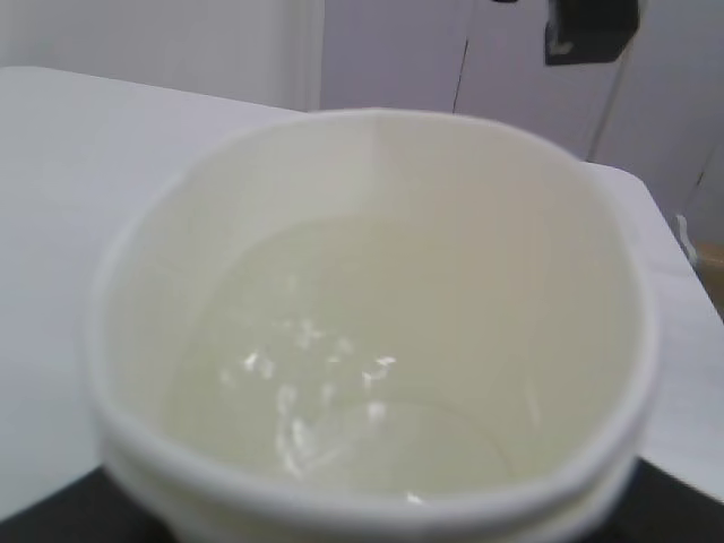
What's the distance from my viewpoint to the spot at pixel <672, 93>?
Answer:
1511 mm.
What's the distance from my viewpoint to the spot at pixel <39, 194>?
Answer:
307 mm.
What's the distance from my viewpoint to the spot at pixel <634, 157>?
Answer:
1620 mm.
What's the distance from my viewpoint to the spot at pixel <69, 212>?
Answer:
295 mm.
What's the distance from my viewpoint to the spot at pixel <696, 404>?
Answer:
227 mm.
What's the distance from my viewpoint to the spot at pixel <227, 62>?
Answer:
934 mm.
